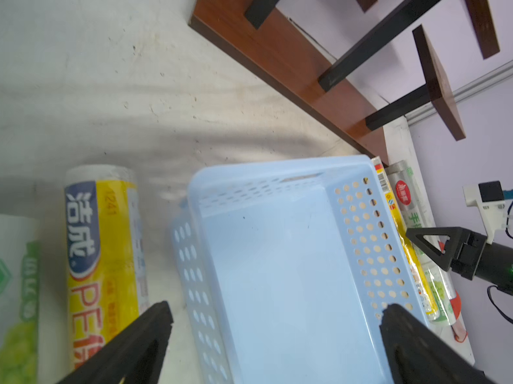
<question>Measured horizontally, which side edge of the photo is a longer distance from the plastic wrap roll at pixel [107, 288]: left or right?</question>
<answer>right</answer>
<question>Would turning the camera left reduce the error in centring the plastic wrap roll?</question>
<answer>yes</answer>
